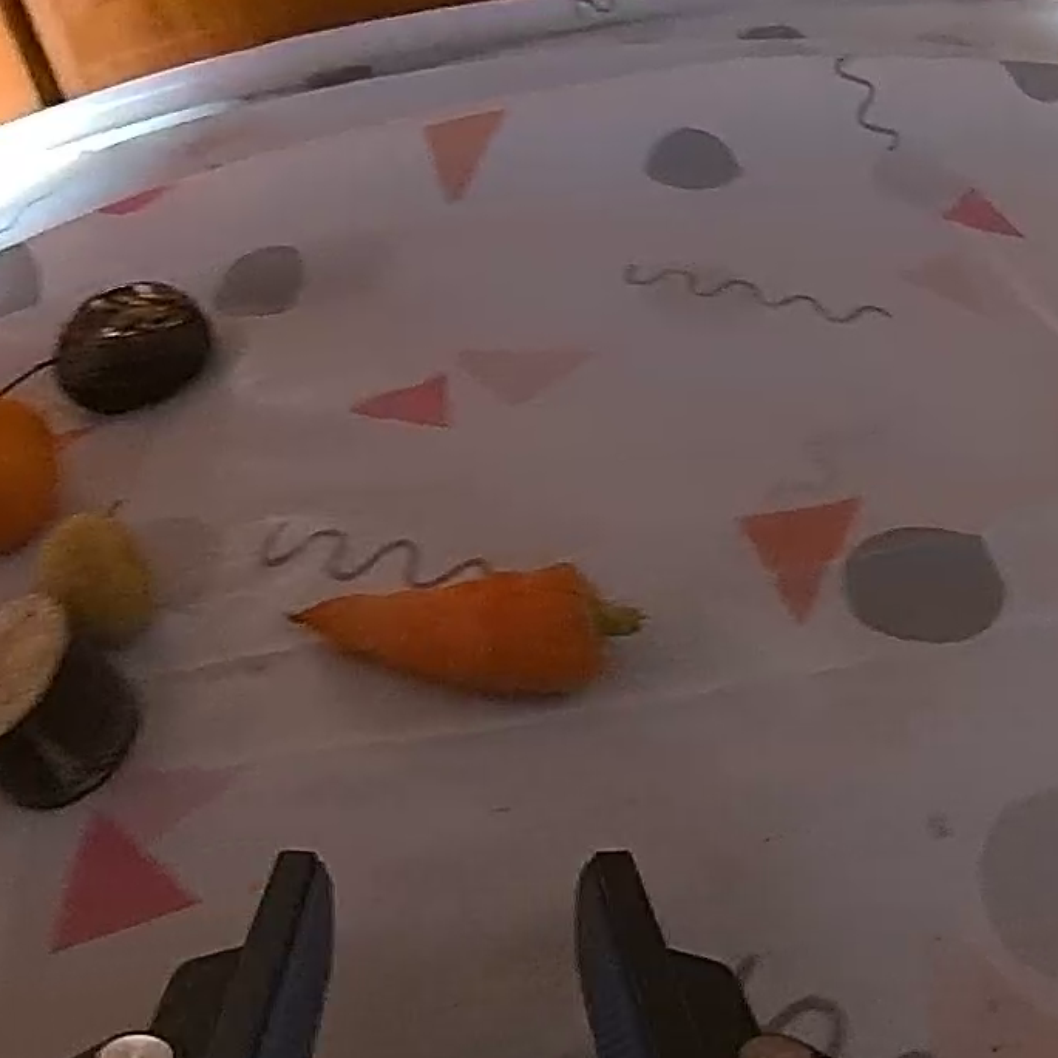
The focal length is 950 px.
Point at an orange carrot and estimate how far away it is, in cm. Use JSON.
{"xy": [512, 629], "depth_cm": 15.0}
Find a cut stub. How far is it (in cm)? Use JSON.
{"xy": [30, 700], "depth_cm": 14.6}
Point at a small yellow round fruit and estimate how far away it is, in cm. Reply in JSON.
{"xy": [90, 567], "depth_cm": 17.5}
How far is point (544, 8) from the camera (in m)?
0.345
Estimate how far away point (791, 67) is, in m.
0.253
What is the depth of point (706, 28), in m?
0.334
